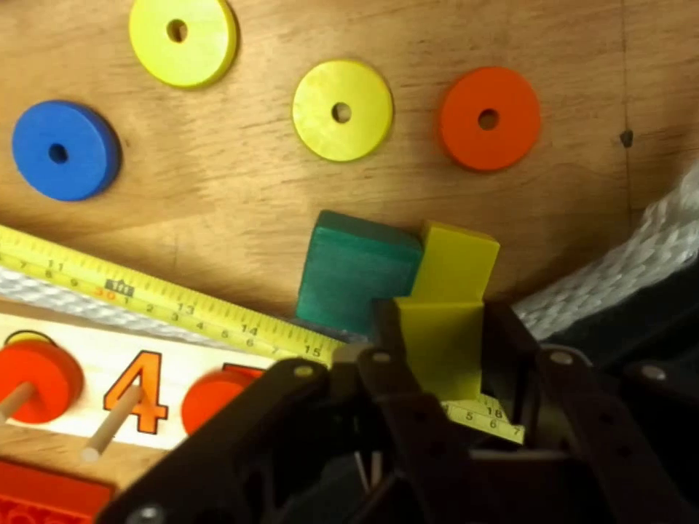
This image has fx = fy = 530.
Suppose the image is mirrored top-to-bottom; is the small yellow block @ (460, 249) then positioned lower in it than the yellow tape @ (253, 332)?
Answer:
yes
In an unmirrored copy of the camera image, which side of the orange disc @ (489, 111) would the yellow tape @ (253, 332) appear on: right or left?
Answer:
left
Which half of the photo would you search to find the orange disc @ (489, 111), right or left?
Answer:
right
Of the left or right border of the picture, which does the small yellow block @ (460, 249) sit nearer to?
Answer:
right
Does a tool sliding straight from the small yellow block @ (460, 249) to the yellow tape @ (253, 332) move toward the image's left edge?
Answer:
yes
